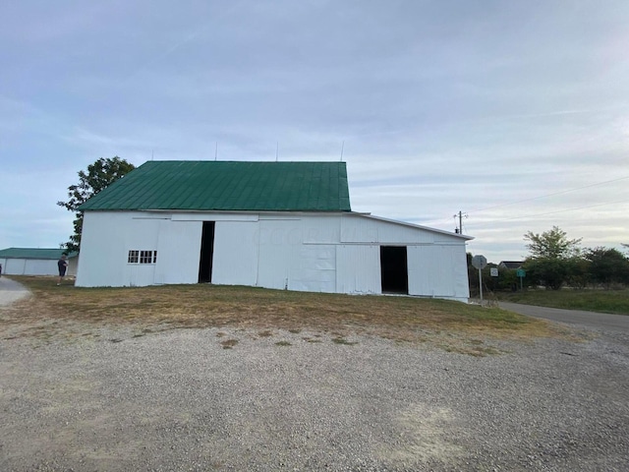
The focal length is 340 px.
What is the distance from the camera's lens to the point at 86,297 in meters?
11.8

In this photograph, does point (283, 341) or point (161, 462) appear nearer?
point (161, 462)

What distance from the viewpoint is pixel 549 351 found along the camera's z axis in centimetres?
645

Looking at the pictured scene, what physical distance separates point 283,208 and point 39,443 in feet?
47.2

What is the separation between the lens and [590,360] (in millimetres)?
5961

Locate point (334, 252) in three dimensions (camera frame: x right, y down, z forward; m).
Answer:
(0.97, 0.78, 16.23)

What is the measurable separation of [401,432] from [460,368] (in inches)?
95.3

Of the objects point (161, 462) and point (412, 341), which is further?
point (412, 341)

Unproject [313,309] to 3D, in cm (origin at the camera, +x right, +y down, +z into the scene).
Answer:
(-4, 221, 1017)

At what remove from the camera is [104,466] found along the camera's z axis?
2543 millimetres

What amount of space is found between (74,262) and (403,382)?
50.0 meters

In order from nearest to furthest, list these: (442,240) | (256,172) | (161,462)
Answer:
1. (161,462)
2. (442,240)
3. (256,172)

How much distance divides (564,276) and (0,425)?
35.1 metres

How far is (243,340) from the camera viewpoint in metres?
6.23

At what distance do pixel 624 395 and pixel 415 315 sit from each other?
5888 millimetres

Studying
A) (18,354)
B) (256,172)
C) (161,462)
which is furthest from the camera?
(256,172)

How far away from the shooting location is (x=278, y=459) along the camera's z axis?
2670mm

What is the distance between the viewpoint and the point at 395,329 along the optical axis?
774cm

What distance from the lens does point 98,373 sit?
4469 mm

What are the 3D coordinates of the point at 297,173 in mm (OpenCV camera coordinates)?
(-1078, -3911, 21141)

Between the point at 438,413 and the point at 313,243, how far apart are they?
13017 mm

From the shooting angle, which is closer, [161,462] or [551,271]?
[161,462]

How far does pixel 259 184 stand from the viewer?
777 inches
